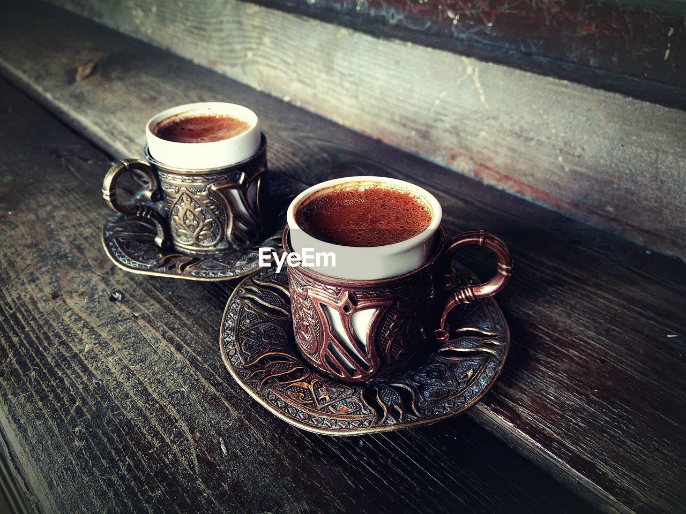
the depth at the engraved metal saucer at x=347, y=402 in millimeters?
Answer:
274
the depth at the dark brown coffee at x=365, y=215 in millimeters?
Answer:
301
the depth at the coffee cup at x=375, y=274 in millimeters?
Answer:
265
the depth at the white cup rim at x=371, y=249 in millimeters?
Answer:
259
